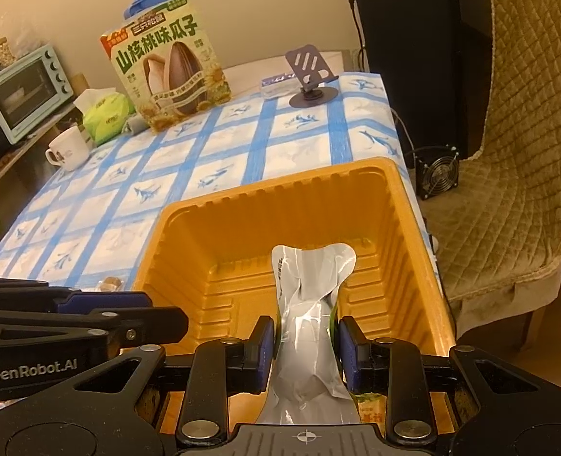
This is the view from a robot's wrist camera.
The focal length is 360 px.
Between the toaster oven at pixel (24,97) and the mug at pixel (68,148), which is nearer the lens? Tell me briefly. -> Closer: the mug
Between the surface at (553,221) and the surface at (55,18), what's closest to the camera? Tell me briefly. -> The surface at (553,221) is the nearer one.
Give the depth of the surface at (467,397) relative to the camera. Give it in centimeters. Tell me briefly. -> 6.5 cm or so.
Looking at this photo, what's the depth of the quilted chair at pixel (549,145) in centimeters? Tell me briefly. -> Roughly 55.1 cm.
For this image, determine the depth of the surface at (488,266). Give it in centimeters. Tell me briefly. -> I'd estimate 63.4 cm.
Could you tell me how far apart the surface at (467,397) and the mug at pixel (68,148) really are in centimeters? Tell me briefly. -> That's roughly 88.1 cm.
Next: the surface at (189,254) or the surface at (276,120), which is closer to the camera? Tell me briefly. -> That's the surface at (189,254).
